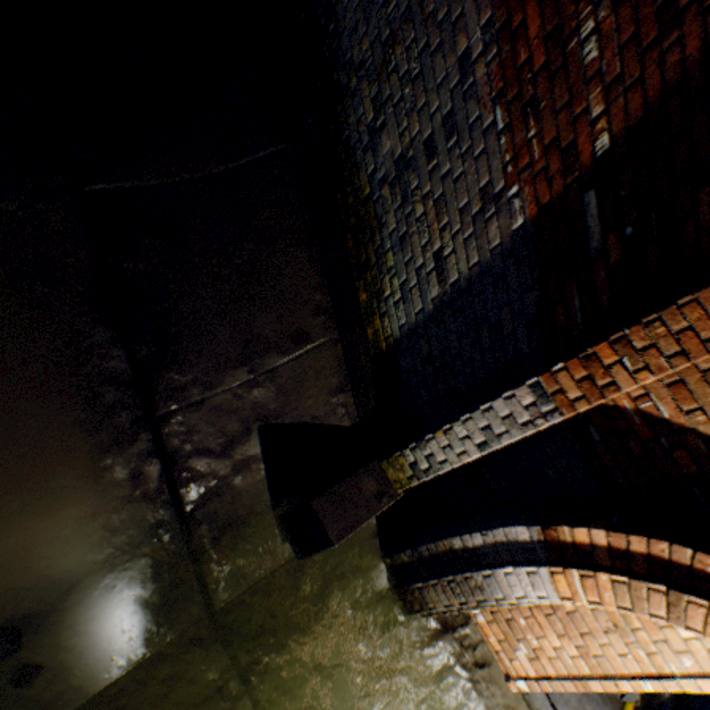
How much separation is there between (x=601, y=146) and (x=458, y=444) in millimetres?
1872

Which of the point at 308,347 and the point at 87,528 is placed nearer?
the point at 87,528

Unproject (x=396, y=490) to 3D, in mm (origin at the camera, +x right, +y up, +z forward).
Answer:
(327, -1013, 3793)

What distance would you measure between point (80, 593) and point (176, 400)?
4.01 ft

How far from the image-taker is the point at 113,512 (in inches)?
126

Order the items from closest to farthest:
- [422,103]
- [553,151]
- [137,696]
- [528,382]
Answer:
1. [553,151]
2. [528,382]
3. [422,103]
4. [137,696]

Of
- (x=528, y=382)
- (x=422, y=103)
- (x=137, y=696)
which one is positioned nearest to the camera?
(x=528, y=382)

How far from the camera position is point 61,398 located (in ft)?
9.88

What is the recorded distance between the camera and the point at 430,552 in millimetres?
3598

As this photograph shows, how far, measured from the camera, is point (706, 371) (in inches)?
88.1

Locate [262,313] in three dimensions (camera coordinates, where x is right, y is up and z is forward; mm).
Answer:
(-652, 303, 3677)

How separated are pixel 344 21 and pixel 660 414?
298cm

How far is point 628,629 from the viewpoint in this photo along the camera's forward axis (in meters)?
3.17

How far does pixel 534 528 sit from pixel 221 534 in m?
2.08

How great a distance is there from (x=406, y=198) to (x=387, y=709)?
3637mm

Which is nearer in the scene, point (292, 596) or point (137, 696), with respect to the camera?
point (137, 696)

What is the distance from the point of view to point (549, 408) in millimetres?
2698

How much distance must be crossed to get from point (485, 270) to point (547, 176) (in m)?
0.63

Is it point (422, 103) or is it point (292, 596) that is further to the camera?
point (292, 596)

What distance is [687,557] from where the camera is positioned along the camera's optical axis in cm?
234

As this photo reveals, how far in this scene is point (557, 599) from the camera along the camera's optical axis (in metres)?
2.88

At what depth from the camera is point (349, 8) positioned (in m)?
3.14

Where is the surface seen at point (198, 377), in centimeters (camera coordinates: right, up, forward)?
(-103, -15, 346)
